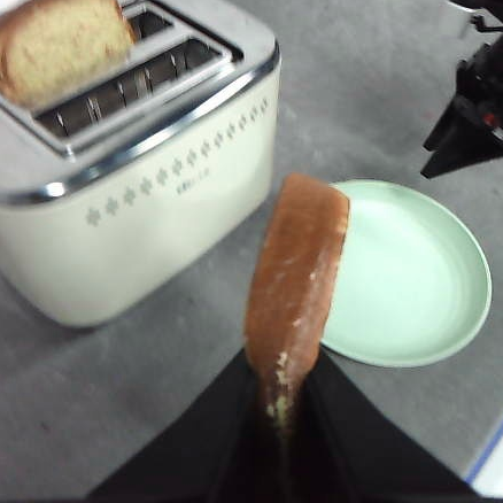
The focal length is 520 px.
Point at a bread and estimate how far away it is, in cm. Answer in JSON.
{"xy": [298, 268], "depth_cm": 10.1}
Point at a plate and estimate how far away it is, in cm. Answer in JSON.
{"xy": [422, 296], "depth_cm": 48.7}
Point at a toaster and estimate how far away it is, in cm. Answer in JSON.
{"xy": [113, 204], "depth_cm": 33.7}
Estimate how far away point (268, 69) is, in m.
0.39
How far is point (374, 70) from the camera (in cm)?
70.5
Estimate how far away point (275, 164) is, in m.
0.58
